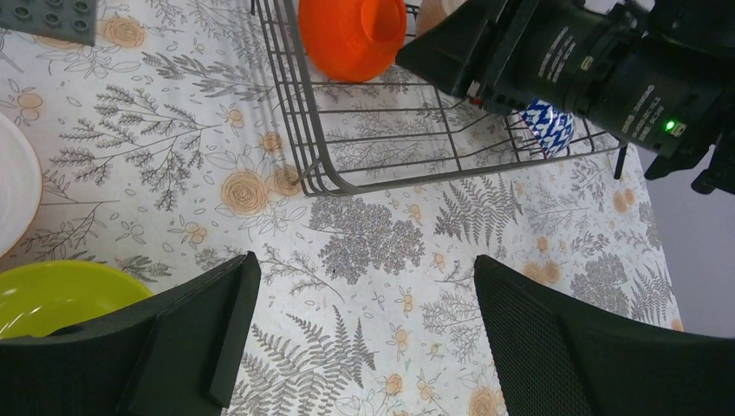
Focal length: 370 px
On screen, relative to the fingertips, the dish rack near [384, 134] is higher.
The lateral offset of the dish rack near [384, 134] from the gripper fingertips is 18 millimetres right.
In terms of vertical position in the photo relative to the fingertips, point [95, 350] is further down.
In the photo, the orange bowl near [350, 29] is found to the left of the gripper.
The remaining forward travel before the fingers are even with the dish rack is 245 millimetres.
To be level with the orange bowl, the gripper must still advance 249 millimetres.
